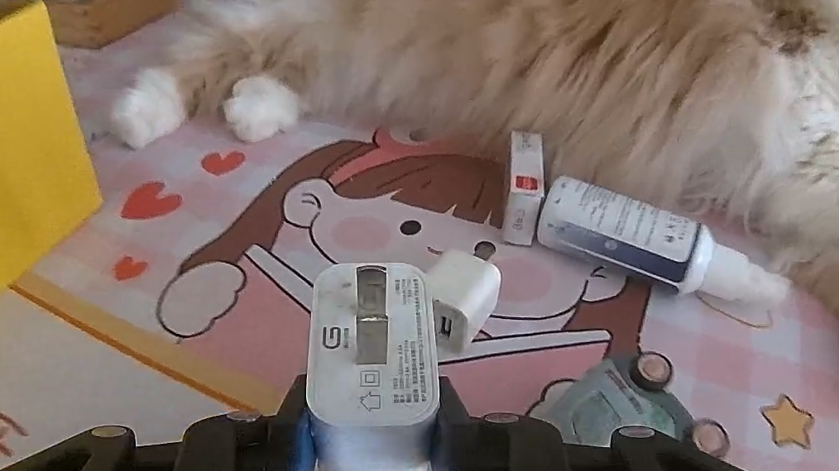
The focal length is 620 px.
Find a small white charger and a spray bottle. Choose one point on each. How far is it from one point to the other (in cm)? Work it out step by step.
Small white charger: pixel (462, 302), depth ≈ 22.0 cm
Spray bottle: pixel (632, 235), depth ≈ 24.2 cm
Offset across the image ≈ 8.0 cm
Depth offset = 24.2 - 22.0 = 2.2 cm
Straight-line distance = √(offset across the image² + depth offset²) = √(8.0² + 2.2²) = 8.3 cm
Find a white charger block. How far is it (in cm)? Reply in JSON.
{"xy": [372, 354], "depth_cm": 10.8}
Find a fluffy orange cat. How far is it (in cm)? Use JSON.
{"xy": [556, 41], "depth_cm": 27.6}
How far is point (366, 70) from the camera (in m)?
0.325
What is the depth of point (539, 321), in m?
0.243
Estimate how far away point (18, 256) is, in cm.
26.6
